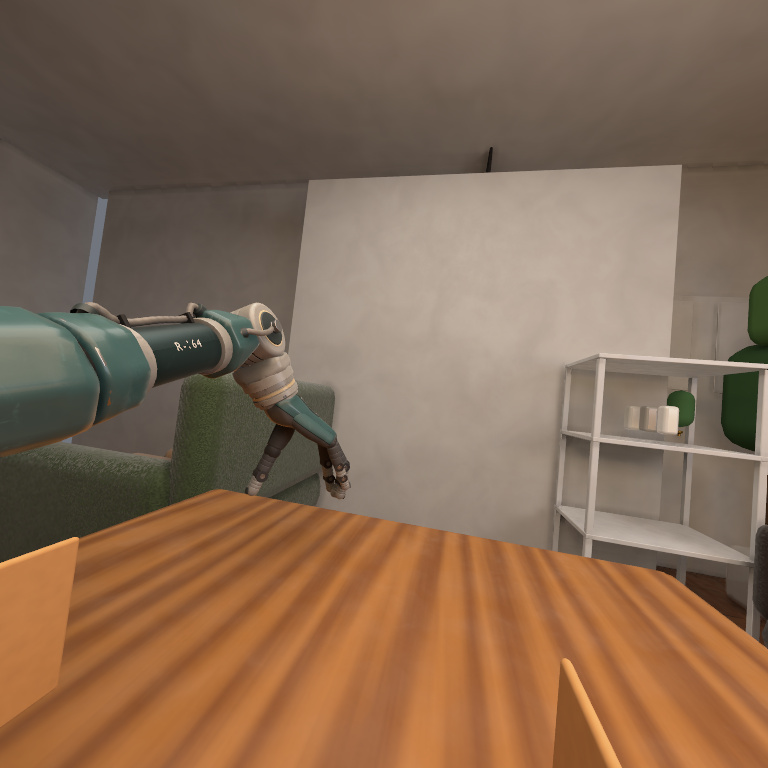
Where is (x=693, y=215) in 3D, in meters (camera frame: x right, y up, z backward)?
(2.495, 1.358, -2.536)

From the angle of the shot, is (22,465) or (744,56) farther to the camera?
(744,56)

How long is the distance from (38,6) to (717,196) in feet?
15.914

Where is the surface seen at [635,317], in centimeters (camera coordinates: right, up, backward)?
(152.2, 40.3, -190.4)

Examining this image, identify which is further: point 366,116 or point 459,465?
point 366,116

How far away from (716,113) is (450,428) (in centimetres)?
276.5

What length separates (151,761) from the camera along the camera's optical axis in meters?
0.183

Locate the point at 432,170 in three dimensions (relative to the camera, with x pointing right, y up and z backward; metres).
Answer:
(0.447, 1.966, -2.896)

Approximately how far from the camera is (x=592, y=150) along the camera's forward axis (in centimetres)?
250.0

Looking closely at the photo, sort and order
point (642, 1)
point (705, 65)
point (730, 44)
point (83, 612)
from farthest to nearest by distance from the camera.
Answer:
point (705, 65) → point (730, 44) → point (642, 1) → point (83, 612)

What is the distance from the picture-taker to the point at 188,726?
203mm

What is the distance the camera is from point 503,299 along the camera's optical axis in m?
2.064

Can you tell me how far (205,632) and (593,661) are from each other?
357 mm

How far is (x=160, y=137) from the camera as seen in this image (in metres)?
2.843

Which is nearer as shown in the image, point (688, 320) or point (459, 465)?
point (459, 465)

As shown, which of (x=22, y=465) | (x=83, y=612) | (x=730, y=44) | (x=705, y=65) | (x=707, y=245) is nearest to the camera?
(x=83, y=612)

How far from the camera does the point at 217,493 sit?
2.063 feet

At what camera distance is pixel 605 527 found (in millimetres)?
1577

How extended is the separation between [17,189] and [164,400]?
2572 mm

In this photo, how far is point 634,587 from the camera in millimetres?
436

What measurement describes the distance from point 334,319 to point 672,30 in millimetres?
2465

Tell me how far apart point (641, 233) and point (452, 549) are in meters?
2.371

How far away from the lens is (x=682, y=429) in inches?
94.61
